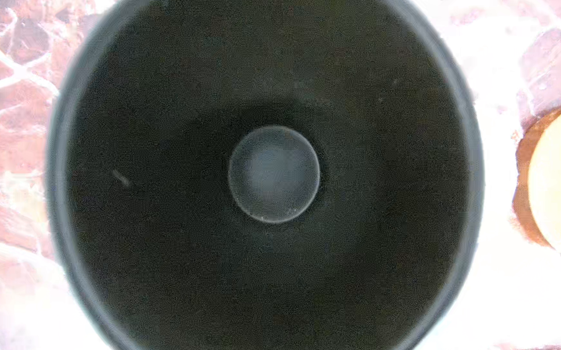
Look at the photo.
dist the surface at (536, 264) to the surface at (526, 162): 7.2 cm
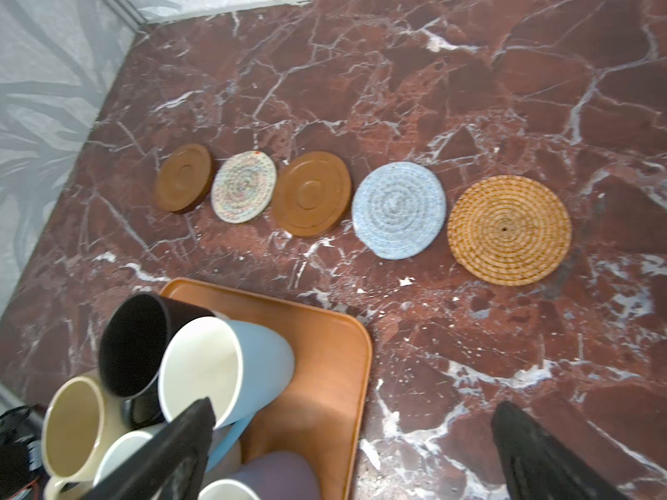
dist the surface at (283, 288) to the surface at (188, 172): 25.4 cm
